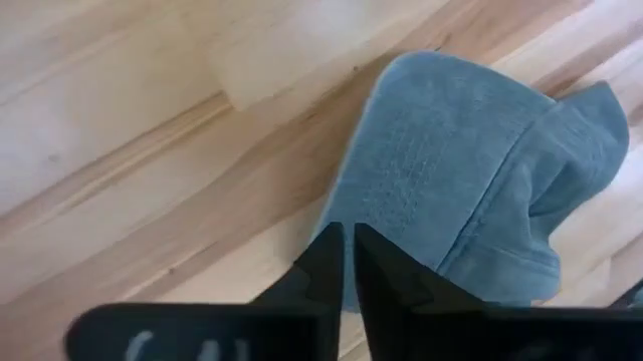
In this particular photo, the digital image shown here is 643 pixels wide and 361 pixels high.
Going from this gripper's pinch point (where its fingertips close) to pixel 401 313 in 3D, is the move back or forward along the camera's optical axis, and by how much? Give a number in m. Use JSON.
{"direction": "back", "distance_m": 0.047}

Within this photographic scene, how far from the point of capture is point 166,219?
14.3 cm

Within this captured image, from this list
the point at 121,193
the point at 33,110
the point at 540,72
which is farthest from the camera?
the point at 540,72

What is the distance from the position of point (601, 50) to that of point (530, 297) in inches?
6.75

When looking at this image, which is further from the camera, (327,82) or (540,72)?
(540,72)

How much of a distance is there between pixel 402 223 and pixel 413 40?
91 millimetres

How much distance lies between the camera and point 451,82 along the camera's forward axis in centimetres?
15.8

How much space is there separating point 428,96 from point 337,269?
0.114 m

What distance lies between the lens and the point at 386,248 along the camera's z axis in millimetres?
84

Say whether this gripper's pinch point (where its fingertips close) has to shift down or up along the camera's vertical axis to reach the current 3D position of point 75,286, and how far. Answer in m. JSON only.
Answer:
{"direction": "down", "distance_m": 0.025}

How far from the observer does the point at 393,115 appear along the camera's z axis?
0.509ft

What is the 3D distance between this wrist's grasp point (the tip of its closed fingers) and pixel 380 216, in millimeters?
57

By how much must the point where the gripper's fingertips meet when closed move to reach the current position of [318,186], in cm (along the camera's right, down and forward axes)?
(-1.3, -1.8, 5.8)

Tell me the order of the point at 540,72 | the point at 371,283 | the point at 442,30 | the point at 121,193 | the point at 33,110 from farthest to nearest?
the point at 540,72
the point at 442,30
the point at 121,193
the point at 33,110
the point at 371,283

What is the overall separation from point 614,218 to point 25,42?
1.474ft

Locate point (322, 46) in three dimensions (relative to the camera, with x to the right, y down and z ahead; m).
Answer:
(-0.001, -0.060, 0.142)

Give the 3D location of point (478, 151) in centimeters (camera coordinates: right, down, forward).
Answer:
(8.0, -1.6, 16.8)

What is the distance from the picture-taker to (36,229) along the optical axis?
124 millimetres

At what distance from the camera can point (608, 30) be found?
0.211 metres

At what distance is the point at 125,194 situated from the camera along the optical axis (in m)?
0.132

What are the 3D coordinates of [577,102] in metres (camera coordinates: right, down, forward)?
(0.147, -0.047, 0.187)

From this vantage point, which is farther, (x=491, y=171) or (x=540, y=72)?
(x=540, y=72)

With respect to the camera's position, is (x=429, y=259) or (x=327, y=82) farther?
(x=429, y=259)

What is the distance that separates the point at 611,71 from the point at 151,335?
0.312m

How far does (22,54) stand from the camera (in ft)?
0.341

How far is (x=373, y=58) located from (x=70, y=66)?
4.70 inches

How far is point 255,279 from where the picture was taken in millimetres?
174
